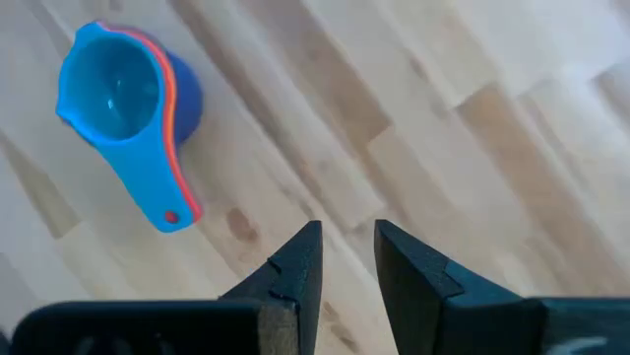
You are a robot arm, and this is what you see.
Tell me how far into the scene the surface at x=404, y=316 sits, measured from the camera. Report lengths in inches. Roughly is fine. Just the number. 3
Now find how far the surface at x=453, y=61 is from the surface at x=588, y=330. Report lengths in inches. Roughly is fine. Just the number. 10
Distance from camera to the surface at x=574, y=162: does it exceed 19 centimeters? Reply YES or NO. YES
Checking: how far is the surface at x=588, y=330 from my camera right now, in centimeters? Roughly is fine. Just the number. 3
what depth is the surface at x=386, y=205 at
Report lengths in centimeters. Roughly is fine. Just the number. 26
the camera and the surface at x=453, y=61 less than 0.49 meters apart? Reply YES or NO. YES
